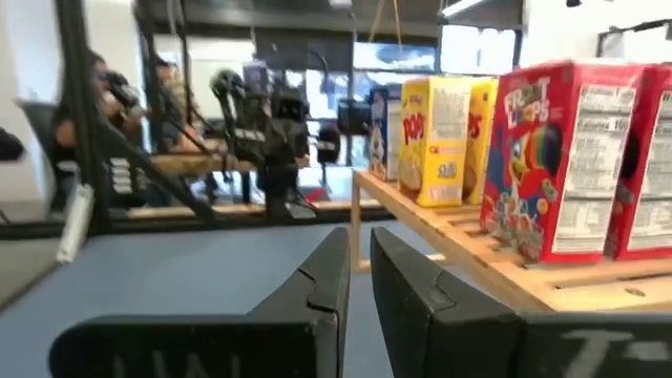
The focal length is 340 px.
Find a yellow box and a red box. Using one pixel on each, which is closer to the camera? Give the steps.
Yellow box: at (435, 96), depth ≈ 30.5 cm
Red box: at (565, 100), depth ≈ 18.9 cm
Comparison: 18.9 < 30.5
Closer to the camera: red box
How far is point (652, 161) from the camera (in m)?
0.201
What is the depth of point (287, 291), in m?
0.066
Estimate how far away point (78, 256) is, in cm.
60.0
